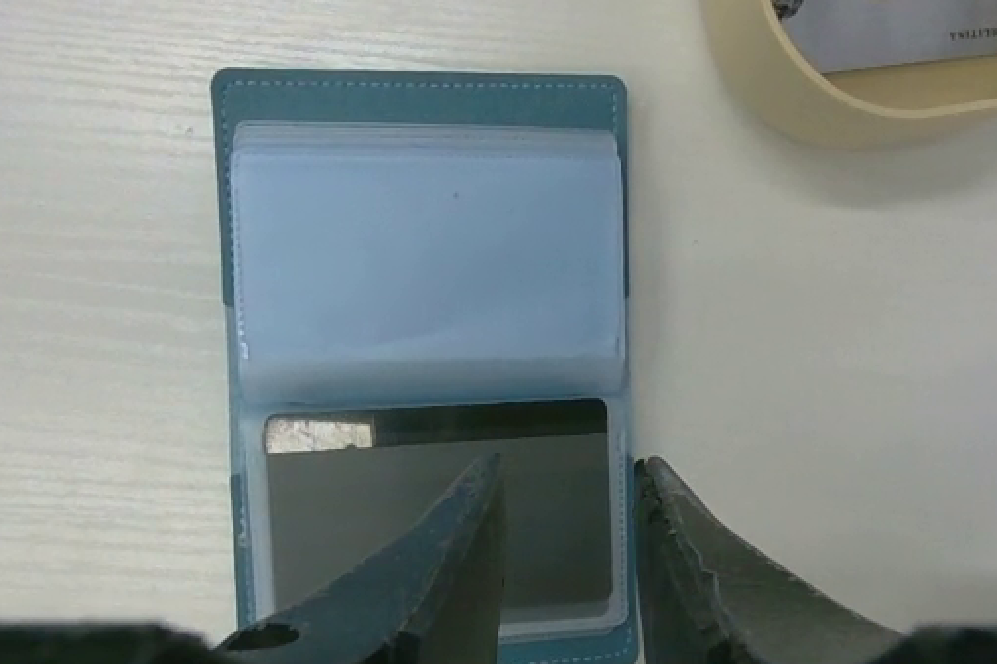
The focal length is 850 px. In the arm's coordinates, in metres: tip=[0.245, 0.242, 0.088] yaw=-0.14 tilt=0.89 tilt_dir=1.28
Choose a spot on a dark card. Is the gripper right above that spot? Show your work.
Dark card: pixel (534, 444)
Where the gripper would land: (522, 439)
Error right in the picture ≈ 0.003 m
Error up in the picture ≈ -0.002 m
Picture right, in the arm's axes = (cos(yaw), sin(yaw)) = (cos(-0.14), sin(-0.14)) = (0.990, -0.140)
Picture up, in the arm's axes = (-sin(yaw), cos(yaw)) = (0.140, 0.990)
Move = error right × picture right + error up × picture up = 0.003 × (0.990, -0.140) + (-0.002) × (0.140, 0.990) = (0.003, -0.002) m
New position = tip + move = (0.245, 0.242) + (0.003, -0.002) = (0.248, 0.240) m
Distance to move = √(0.003² + (-0.002)²) = 0.004 m
Lined up (within 0.02 m)? 0.004 < 0.02, so yes
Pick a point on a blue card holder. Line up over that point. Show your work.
Blue card holder: pixel (416, 89)
Where the gripper would land: (522, 439)
Error right in the picture ≈ -0.027 m
Error up in the picture ≈ 0.088 m
Picture right, in the arm's axes = (cos(yaw), sin(yaw)) = (cos(-0.14), sin(-0.14)) = (0.990, -0.140)
Picture up, in the arm's axes = (-sin(yaw), cos(yaw)) = (0.140, 0.990)
Move = error right × picture right + error up × picture up = -0.027 × (0.990, -0.140) + 0.088 × (0.140, 0.990) = (-0.014, 0.091) m
New position = tip + move = (0.245, 0.242) + (-0.014, 0.091) = (0.231, 0.333) m
Distance to move = √((-0.014)² + 0.091²) = 0.092 m
Lined up to begin with (within 0.02 m)? 0.092 ≥ 0.02, so no
